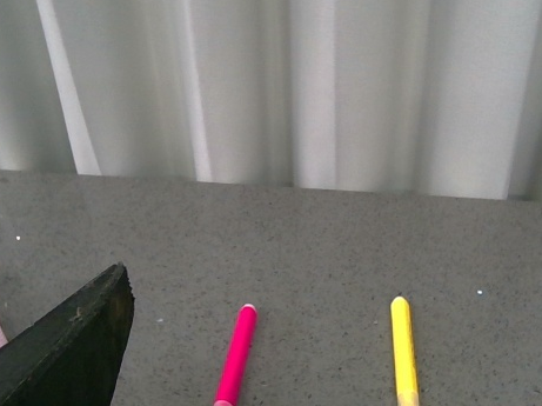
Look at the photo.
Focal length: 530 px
### Going 10 cm along the direction the fingers point: short of the pink pen at (233, 361) still? Yes or no?
Yes

### Could you work out how far sideways the hand needs to shift to line up with the pink pen at (233, 361)?
Left: 6.0 cm

